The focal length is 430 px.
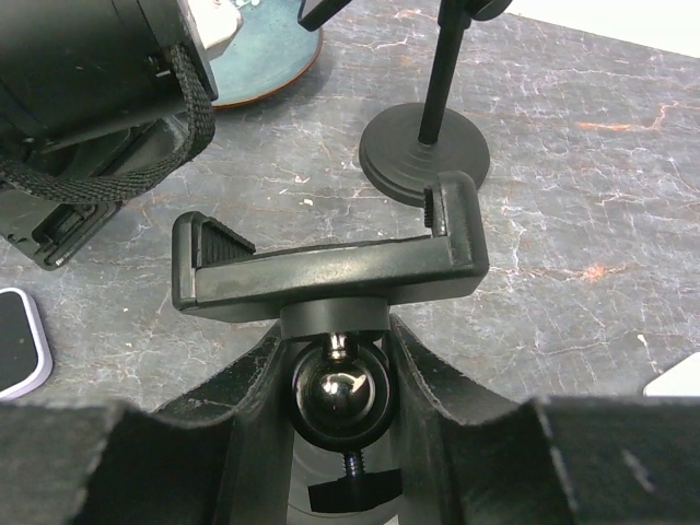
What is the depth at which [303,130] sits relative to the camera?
38.6 cm

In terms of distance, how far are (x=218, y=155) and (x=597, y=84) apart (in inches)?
15.47

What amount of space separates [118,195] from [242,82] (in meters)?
0.312

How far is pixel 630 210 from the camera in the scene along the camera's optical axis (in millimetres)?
361

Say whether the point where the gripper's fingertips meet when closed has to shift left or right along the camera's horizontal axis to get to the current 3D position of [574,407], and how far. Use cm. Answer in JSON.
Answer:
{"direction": "right", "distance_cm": 2.0}

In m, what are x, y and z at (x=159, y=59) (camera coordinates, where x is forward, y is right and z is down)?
(0.102, -0.046, -0.049)

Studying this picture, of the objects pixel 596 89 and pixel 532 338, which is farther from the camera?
pixel 596 89

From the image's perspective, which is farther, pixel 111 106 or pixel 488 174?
pixel 488 174

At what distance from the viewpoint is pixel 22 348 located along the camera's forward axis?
0.264 metres

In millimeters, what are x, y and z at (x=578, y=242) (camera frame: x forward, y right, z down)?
(341, 184, -17)

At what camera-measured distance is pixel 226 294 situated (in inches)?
3.99

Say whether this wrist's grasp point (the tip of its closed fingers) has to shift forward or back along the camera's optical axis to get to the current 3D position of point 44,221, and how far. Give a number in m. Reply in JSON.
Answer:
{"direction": "forward", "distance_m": 0.052}

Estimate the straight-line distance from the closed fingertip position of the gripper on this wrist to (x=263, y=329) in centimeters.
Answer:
15.4

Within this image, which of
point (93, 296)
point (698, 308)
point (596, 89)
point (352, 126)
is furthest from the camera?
point (596, 89)

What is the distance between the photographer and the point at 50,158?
0.565ft

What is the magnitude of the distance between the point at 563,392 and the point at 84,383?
0.308m

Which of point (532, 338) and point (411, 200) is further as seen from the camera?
point (411, 200)

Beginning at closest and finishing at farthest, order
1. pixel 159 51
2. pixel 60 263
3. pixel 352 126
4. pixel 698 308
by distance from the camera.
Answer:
pixel 159 51 < pixel 60 263 < pixel 698 308 < pixel 352 126

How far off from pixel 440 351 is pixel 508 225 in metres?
0.125

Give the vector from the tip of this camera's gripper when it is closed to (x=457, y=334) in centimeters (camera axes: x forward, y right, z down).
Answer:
(14.7, 7.8, 2.8)

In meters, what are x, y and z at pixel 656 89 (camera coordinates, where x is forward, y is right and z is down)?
(0.445, 0.325, -0.183)

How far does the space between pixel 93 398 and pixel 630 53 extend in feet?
2.005

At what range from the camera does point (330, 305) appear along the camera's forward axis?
0.343 feet

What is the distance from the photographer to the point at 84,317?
0.944 feet

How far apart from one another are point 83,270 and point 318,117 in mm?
234

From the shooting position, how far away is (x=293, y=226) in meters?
0.334

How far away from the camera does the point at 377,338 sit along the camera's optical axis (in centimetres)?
11.4
